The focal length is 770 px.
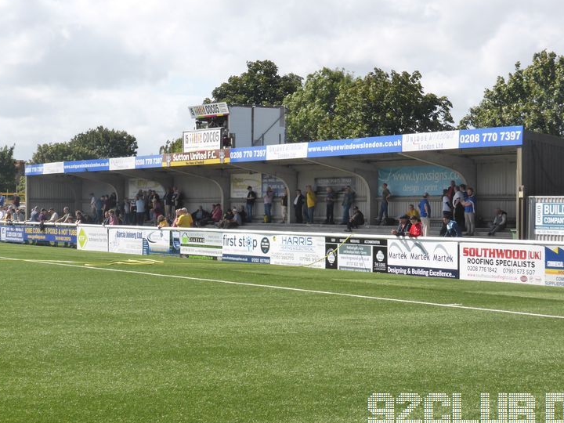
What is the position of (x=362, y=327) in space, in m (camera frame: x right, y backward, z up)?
(1.07, -10.23, -1.54)

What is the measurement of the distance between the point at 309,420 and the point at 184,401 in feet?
3.67

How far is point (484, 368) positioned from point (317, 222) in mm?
28478

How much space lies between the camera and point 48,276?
58.3ft

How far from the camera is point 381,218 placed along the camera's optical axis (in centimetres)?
3256

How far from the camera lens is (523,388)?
6.78m

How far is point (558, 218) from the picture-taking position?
23.7 meters

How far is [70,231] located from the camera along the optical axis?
34.9 metres

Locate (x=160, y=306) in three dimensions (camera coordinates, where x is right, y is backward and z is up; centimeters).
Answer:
(-196, -1241, -153)

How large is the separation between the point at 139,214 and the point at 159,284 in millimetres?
27571

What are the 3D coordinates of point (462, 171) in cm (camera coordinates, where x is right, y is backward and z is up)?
(696, -2958, 152)

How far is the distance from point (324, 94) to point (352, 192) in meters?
35.2

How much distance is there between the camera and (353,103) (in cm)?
5565

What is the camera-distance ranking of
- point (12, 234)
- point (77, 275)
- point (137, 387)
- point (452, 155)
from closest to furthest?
point (137, 387)
point (77, 275)
point (452, 155)
point (12, 234)

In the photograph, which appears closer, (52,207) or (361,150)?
(361,150)

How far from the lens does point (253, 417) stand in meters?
5.83

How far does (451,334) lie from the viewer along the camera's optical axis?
31.7 feet

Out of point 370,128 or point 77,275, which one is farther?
point 370,128

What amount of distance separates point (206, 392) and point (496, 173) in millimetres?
24658

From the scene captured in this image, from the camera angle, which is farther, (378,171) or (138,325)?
(378,171)

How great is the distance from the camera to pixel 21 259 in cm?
2446

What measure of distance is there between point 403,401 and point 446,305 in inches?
273

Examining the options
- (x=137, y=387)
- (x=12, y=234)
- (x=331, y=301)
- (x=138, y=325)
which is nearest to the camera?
(x=137, y=387)
